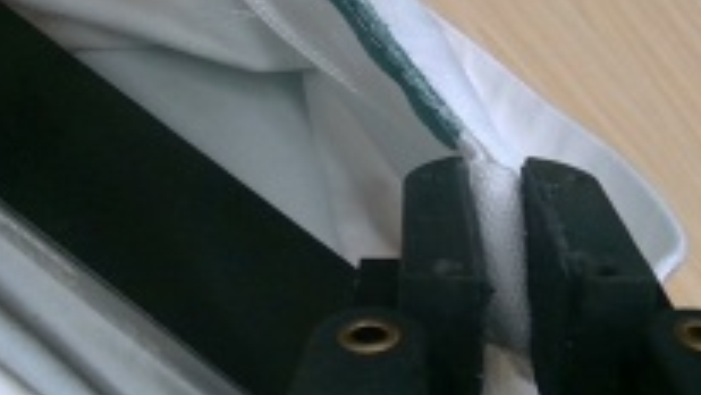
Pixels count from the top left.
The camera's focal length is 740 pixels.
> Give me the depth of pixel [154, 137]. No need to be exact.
9 inches or so.
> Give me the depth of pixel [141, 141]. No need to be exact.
9 inches or so.
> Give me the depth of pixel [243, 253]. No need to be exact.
9 inches or so.
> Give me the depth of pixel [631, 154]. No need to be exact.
13 inches or so.
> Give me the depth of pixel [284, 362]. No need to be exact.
8 inches or so.
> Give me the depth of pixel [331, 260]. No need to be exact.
9 inches or so.
